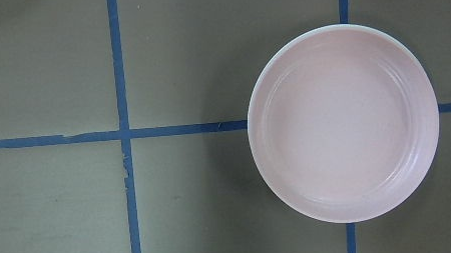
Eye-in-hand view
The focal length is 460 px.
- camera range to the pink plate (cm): 50.8
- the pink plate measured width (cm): 20.2
